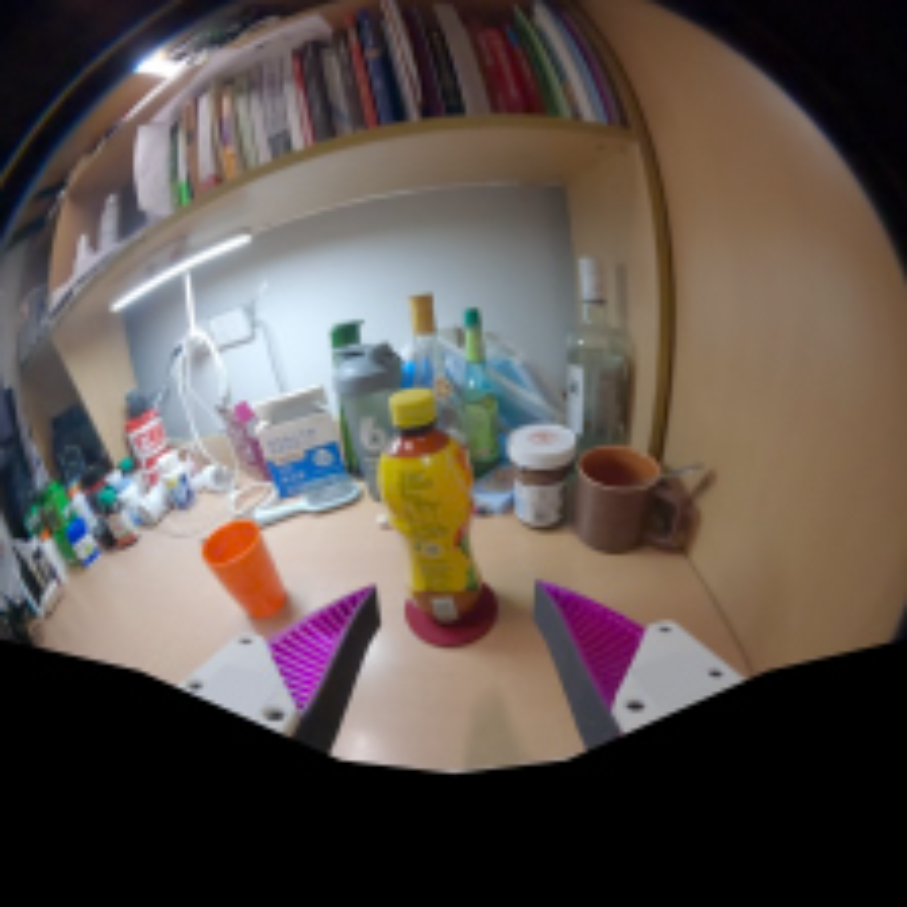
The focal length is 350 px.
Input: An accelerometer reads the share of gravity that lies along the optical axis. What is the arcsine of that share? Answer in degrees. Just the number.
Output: 28
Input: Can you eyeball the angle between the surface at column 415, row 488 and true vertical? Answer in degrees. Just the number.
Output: 11
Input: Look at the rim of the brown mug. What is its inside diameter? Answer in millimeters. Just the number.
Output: 92
